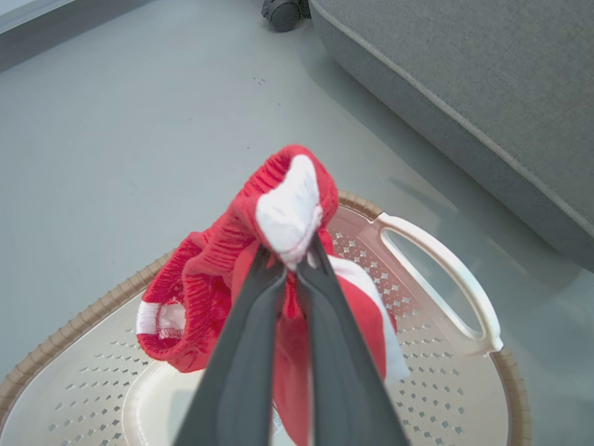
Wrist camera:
Q1. Tell me how far into the scene the spot at x=59, y=158 sits, measured from the camera.
a. 19.3 centimetres
b. 72.0 centimetres
c. 37.2 centimetres
A1. c

Q2. What's the distance to the seat located at x=505, y=80 from the camera position?
a. 26.7 centimetres
b. 14.6 centimetres
c. 49.0 centimetres
d. 7.9 centimetres
A2. a

Q3. I'm trying to figure out if the spot at x=423, y=288 or the basket located at x=72, y=328 is closer to the camera. Which?
a. the spot at x=423, y=288
b. the basket located at x=72, y=328
A3. b

